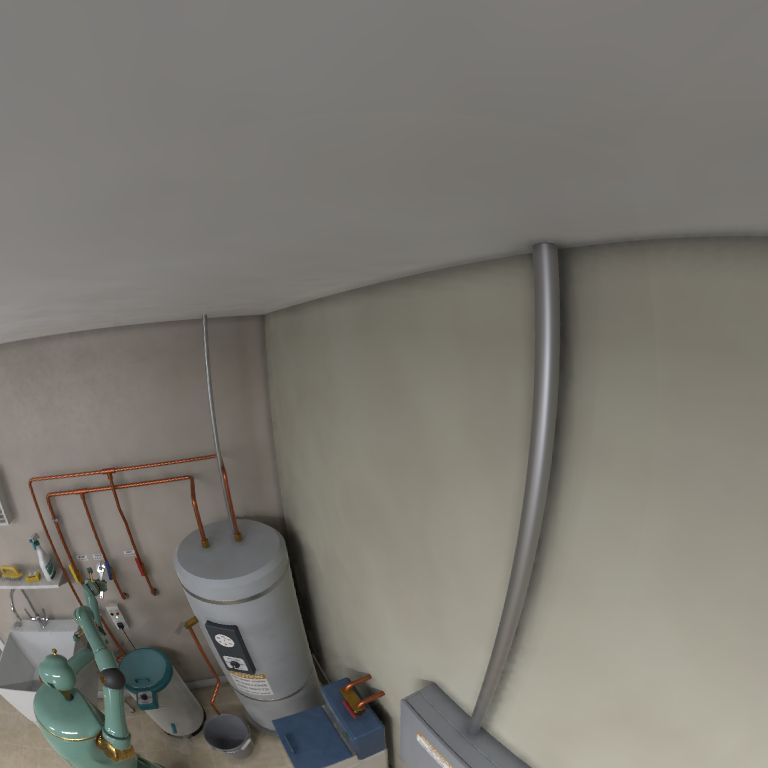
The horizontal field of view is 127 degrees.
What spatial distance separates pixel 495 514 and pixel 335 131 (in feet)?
1.612

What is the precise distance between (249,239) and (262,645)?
1.644m

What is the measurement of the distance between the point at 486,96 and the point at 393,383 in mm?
586

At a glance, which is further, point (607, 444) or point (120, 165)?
point (607, 444)

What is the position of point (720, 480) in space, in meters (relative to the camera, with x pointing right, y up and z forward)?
(0.306, -0.088, 0.201)

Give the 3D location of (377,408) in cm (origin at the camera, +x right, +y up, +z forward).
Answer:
(-1.4, -5.2, 73.5)

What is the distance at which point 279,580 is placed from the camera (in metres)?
1.272

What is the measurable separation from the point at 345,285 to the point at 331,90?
0.619 m

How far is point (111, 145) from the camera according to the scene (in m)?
0.090

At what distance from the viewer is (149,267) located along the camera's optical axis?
329mm

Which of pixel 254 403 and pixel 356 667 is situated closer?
pixel 356 667

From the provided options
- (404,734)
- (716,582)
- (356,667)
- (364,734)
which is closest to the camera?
(716,582)

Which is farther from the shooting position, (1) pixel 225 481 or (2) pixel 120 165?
(1) pixel 225 481

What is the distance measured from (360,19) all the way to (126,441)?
71.52 inches

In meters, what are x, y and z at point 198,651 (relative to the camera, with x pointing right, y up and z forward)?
(-1.219, -1.758, 1.572)

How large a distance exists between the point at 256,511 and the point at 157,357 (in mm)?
962

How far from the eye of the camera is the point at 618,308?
0.287 meters

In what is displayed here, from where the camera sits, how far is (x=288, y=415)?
140.2cm

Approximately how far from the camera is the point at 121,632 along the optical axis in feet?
4.265

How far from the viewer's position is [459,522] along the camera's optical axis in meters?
0.537

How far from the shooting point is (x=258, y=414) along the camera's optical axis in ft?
5.526

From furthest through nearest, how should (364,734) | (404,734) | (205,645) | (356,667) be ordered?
1. (205,645)
2. (356,667)
3. (364,734)
4. (404,734)

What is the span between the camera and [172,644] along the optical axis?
1479mm
